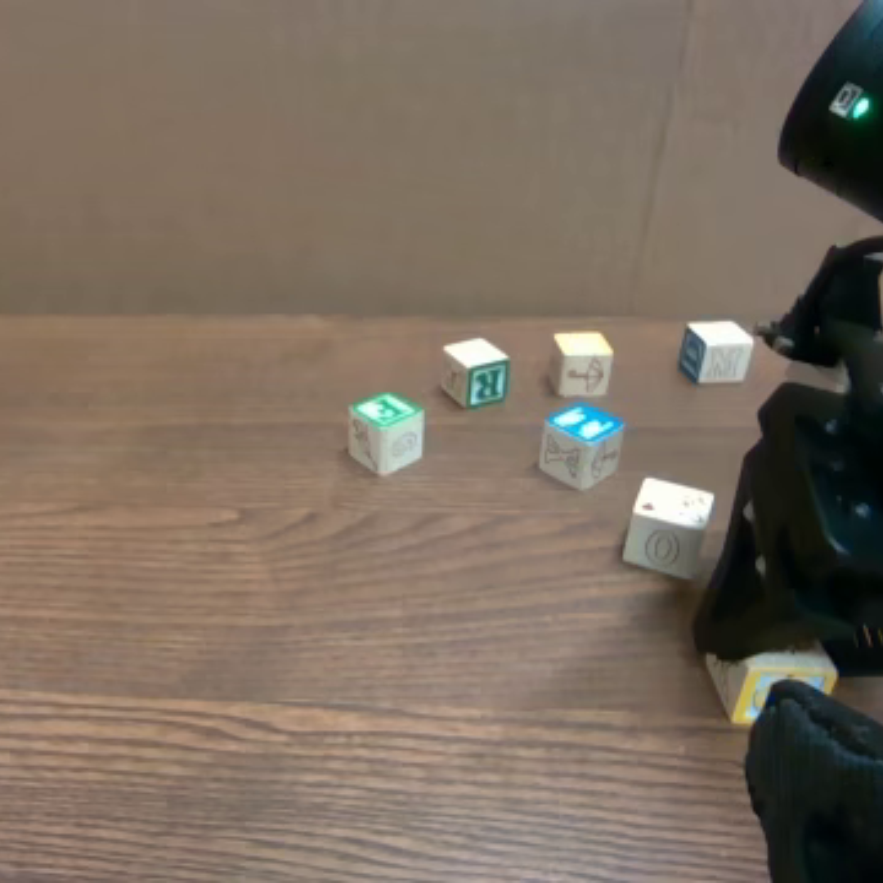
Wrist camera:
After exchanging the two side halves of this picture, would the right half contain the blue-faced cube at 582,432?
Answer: no
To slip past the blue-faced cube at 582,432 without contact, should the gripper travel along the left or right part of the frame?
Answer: left
